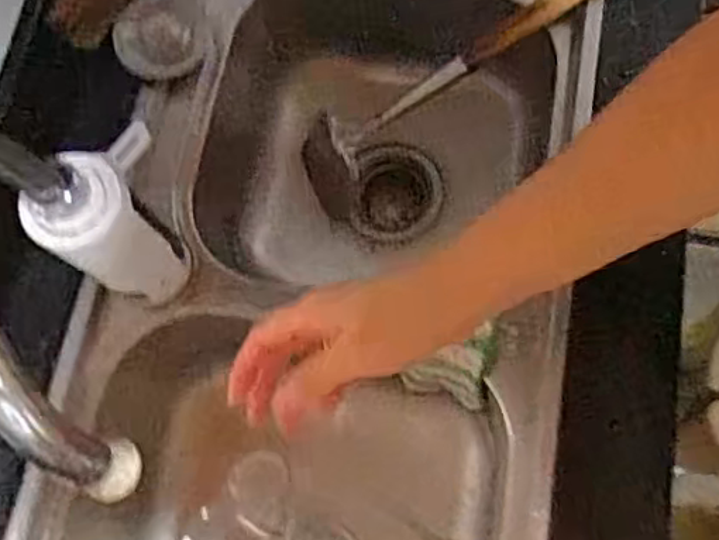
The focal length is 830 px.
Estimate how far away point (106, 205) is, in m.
0.596
